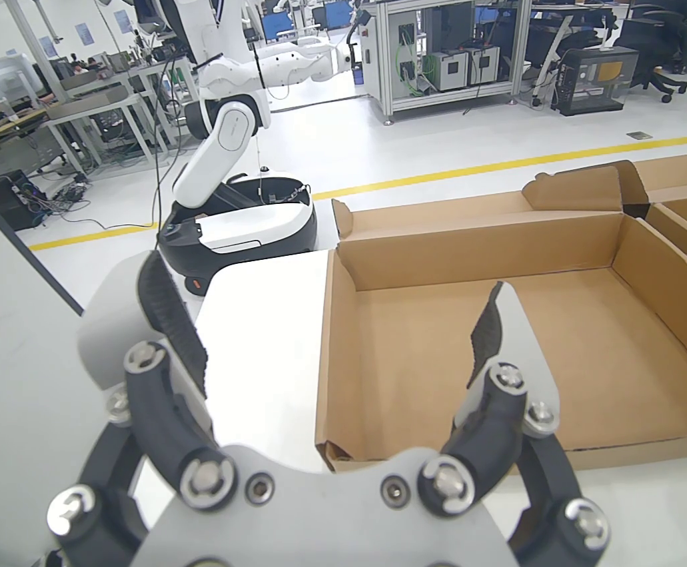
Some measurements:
Relative to the camera, the spot at x=536, y=234 sits at a depth of 35.1 cm.
In the depth comparison of the spot at x=422, y=138 and the spot at x=533, y=237, the closer one is the spot at x=533, y=237.
Along the optical axis, the spot at x=38, y=114 lies beyond the spot at x=572, y=146 by 51.6 cm.
Seen from the camera, the spot at x=68, y=310 lies at a depth of 47.1 cm.
The real-world distance between the spot at x=533, y=237 and the spot at x=572, y=146 is approximately 243.3 cm.
The camera depth at the spot at x=33, y=270 is 42.0 cm.
